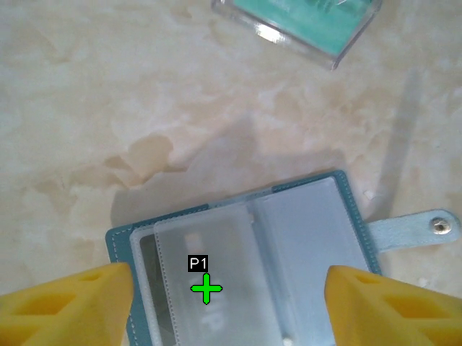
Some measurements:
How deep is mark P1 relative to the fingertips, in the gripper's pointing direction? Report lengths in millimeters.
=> approximately 40 millimetres
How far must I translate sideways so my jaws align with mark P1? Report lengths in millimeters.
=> left 12 millimetres
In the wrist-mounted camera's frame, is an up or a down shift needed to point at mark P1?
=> down
